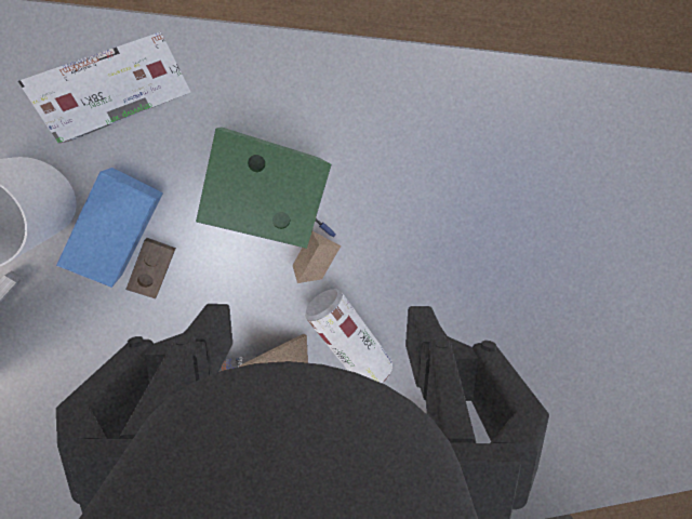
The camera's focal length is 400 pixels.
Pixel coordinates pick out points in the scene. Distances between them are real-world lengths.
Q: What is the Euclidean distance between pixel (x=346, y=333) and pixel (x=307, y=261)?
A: roughly 4.0 in
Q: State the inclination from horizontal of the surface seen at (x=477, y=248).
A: roughly 0°
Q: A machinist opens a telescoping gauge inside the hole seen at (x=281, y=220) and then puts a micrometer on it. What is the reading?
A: roughly 0.7 in
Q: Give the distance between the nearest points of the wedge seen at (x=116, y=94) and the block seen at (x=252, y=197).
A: roughly 1.7 in
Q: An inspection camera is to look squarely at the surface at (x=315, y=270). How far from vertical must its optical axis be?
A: roughly 54°
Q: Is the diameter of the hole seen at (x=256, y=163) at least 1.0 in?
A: no
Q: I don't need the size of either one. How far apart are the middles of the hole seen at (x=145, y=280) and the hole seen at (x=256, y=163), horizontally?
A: roughly 7.2 in
